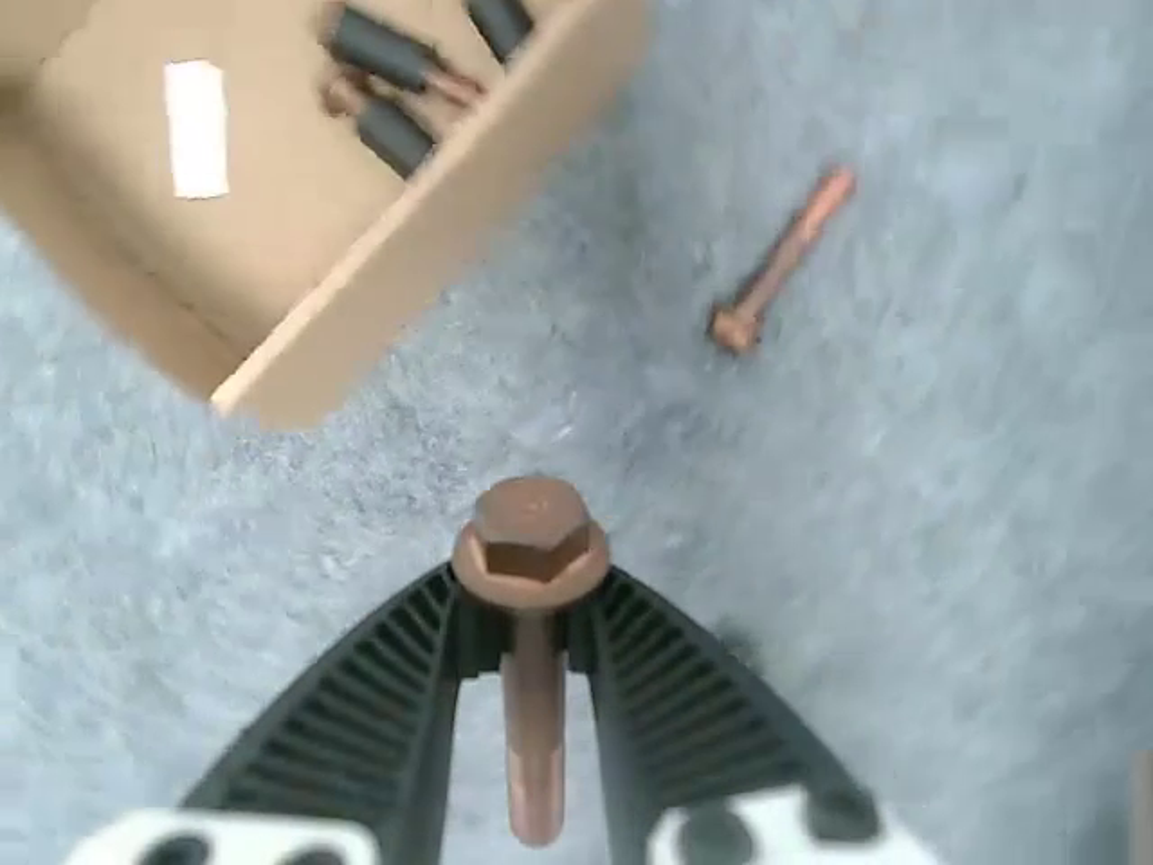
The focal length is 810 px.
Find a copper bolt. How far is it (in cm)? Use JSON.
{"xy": [734, 328], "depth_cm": 27.7}
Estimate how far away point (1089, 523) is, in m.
0.28
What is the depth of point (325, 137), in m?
0.31
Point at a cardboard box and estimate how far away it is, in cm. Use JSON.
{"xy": [265, 292], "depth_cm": 30.6}
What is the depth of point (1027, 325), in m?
0.28
